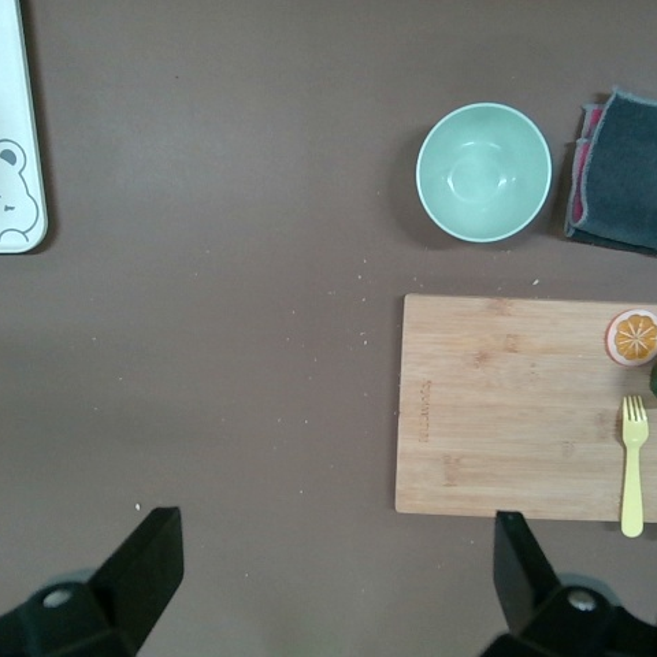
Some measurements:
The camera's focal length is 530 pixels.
- right shift needed to reach the cutting board at (513, 389)?
- yes
- Find the depth of the cutting board at (513, 389). (in m)
- I'd estimate 0.541 metres.
